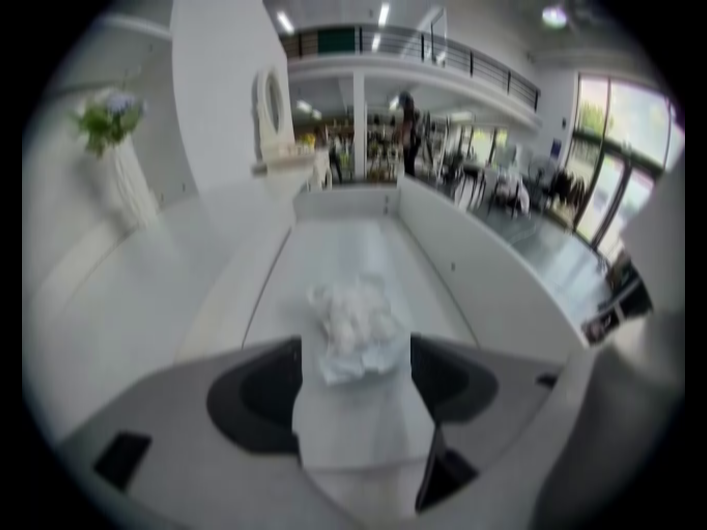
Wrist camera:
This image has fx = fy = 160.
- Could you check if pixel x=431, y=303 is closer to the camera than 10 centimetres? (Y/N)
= N.
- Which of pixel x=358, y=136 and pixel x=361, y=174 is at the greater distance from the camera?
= pixel x=361, y=174
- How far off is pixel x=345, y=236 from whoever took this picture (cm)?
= 35
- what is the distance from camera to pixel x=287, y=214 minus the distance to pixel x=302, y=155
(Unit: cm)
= -55
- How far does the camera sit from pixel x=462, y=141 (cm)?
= 439
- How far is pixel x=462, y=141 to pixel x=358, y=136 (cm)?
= 472
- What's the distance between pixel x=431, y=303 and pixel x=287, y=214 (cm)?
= 36
